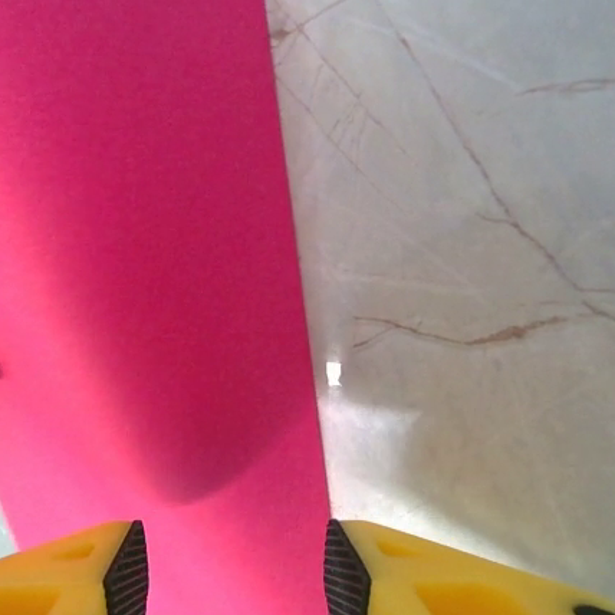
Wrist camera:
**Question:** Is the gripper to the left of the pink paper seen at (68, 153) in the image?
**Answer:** No.

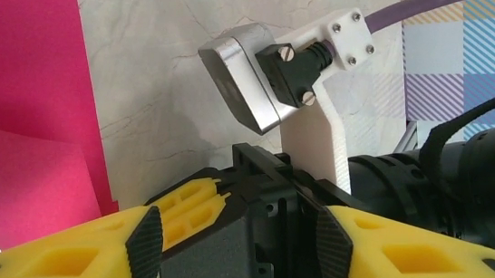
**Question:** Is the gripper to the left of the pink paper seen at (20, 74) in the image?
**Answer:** No.

